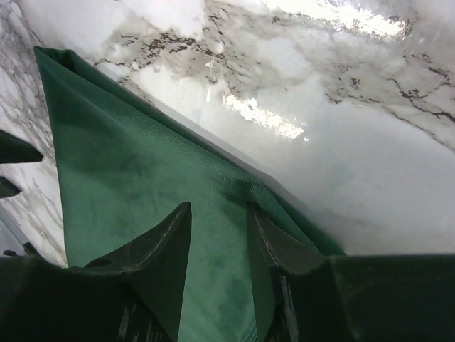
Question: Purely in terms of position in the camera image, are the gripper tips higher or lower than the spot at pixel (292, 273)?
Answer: higher

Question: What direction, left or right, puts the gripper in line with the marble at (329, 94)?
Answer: right

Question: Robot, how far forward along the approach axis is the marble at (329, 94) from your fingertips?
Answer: roughly 0.011 m

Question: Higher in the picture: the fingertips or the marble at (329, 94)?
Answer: the marble at (329, 94)

